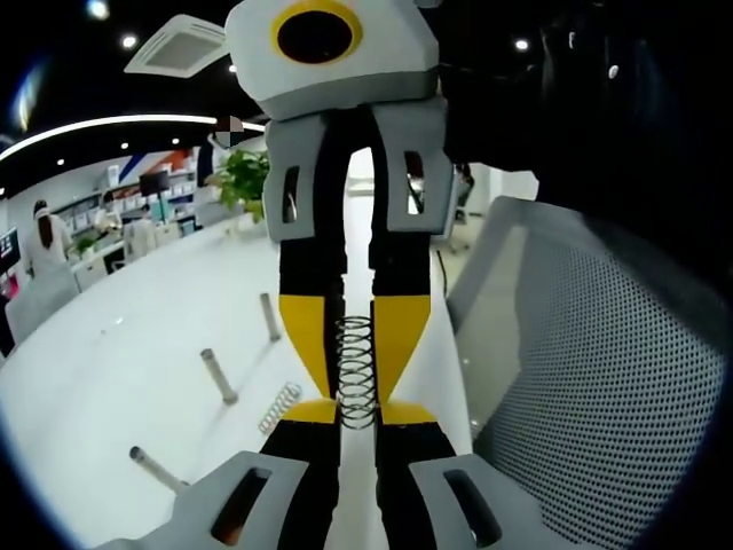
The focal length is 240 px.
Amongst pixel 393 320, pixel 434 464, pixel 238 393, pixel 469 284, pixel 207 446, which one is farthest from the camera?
pixel 469 284

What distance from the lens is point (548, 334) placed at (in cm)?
15.7

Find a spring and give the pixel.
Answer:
[356, 367]

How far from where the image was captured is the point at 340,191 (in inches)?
4.27

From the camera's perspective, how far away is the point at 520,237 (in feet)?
0.741

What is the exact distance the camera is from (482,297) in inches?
10.80

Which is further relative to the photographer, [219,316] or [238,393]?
[219,316]

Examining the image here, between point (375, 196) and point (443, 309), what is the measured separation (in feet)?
0.825

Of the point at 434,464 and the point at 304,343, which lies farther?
the point at 304,343

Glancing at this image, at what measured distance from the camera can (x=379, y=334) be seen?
87 millimetres

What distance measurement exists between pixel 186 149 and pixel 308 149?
5.850 m

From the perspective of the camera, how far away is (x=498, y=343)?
220 millimetres

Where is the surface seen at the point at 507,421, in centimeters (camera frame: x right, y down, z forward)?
(12.0, 11.6, 15.3)

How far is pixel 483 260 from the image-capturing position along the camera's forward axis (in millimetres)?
284

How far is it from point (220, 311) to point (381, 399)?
1.090 feet

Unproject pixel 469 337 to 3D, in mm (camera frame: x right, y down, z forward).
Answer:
(129, 67, 275)

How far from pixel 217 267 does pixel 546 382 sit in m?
0.655

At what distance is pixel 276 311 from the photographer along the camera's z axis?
329 millimetres
